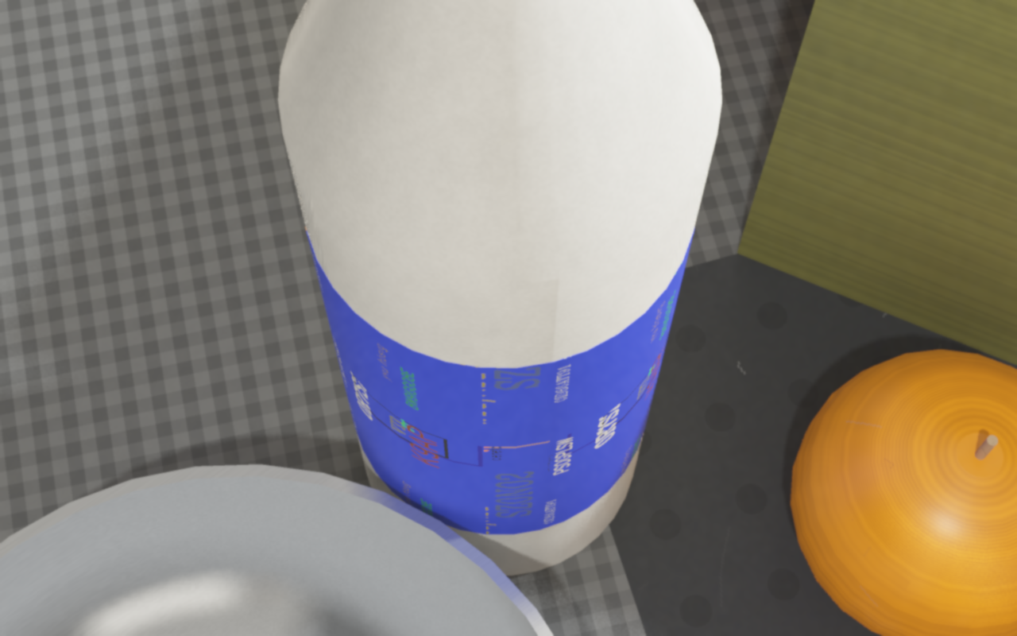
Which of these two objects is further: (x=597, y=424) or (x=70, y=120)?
(x=70, y=120)

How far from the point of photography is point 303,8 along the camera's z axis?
0.273 m

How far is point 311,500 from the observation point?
1.271 feet

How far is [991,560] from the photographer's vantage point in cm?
36.5

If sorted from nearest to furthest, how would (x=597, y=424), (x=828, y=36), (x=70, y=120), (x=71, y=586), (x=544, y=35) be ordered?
1. (x=544, y=35)
2. (x=597, y=424)
3. (x=828, y=36)
4. (x=71, y=586)
5. (x=70, y=120)

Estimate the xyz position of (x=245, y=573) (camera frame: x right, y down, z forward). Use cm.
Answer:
(-6.7, 6.5, 40.4)

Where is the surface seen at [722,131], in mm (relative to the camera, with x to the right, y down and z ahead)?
(65, -57, 483)

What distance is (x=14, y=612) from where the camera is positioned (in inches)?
15.20

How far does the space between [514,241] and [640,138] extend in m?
0.025

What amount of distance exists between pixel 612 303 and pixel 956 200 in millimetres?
152

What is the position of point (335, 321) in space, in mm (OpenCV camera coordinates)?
(-35, 1, 318)

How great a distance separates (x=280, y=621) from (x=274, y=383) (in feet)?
0.238

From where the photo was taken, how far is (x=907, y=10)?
34.0cm

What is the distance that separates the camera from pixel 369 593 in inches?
15.80

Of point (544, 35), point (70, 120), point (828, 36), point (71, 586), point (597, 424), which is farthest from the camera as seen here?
point (70, 120)

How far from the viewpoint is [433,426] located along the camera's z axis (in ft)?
1.070

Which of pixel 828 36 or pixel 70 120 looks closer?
pixel 828 36

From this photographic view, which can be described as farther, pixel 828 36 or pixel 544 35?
pixel 828 36

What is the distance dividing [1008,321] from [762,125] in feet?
0.322

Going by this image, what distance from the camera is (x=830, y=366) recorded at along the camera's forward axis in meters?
0.452

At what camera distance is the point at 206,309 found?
0.459 meters

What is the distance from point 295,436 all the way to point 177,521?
0.190 feet

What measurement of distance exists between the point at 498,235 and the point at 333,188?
0.096 feet
